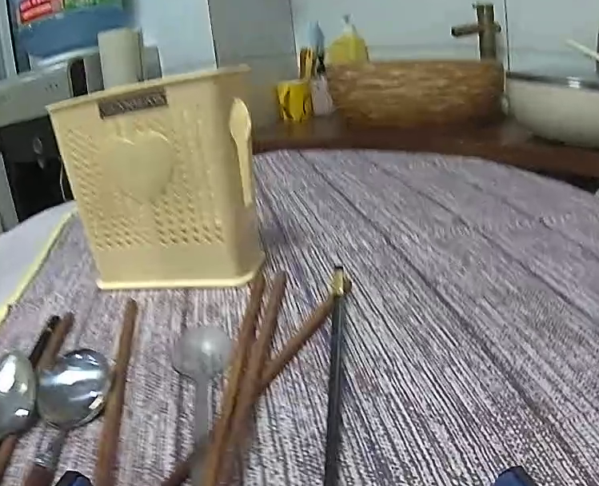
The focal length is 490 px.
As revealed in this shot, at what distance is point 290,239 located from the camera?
0.431m

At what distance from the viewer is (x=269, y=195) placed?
57.1 centimetres

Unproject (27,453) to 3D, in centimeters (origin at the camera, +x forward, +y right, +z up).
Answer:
(20.0, -13.6, -9.9)

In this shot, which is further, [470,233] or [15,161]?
[15,161]

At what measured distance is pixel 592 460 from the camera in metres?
0.166

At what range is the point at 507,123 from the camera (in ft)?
3.199

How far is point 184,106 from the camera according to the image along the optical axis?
0.304 meters

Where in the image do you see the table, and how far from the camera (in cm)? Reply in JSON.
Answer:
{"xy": [491, 312], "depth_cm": 28.7}

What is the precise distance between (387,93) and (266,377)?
74.7 cm

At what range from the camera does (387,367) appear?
0.245 metres

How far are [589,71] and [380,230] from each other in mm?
989

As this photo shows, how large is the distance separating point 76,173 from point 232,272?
13.9cm

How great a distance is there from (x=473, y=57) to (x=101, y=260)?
1105 mm

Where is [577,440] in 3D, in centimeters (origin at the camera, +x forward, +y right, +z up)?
(17.8, 12.3, -8.1)

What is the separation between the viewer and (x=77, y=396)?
0.221 meters

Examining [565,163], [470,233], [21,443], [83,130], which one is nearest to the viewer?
[21,443]

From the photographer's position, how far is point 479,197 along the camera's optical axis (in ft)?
1.669

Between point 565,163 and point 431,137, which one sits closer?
point 565,163
